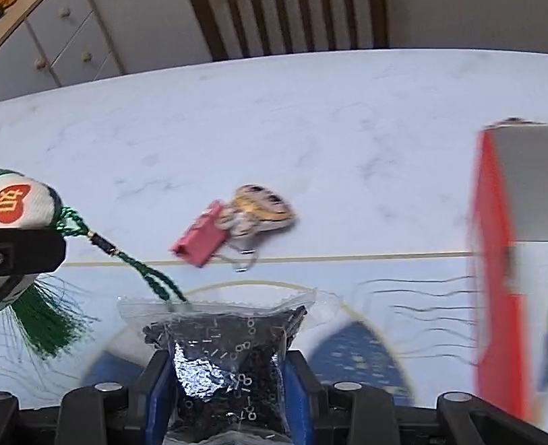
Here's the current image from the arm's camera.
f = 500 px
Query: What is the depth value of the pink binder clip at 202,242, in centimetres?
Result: I'd say 39.4cm.
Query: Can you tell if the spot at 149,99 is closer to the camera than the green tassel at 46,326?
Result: Nope.
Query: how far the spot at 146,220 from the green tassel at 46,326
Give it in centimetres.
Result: Roughly 22.1cm in a straight line.
